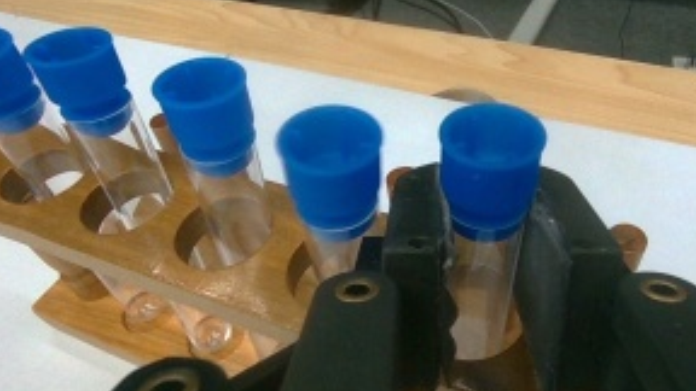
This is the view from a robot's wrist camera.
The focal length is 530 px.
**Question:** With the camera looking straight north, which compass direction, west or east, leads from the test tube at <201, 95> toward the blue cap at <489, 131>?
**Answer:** East.

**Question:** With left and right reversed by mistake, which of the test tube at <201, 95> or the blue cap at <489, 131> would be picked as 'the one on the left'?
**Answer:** The blue cap.

